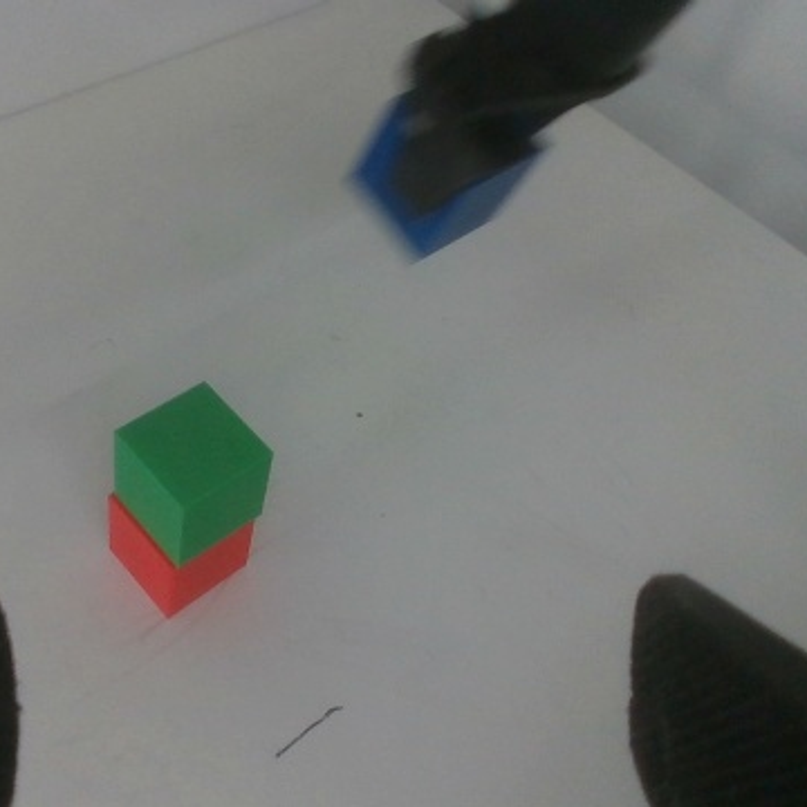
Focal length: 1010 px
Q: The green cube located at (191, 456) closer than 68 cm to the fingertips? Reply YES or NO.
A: YES
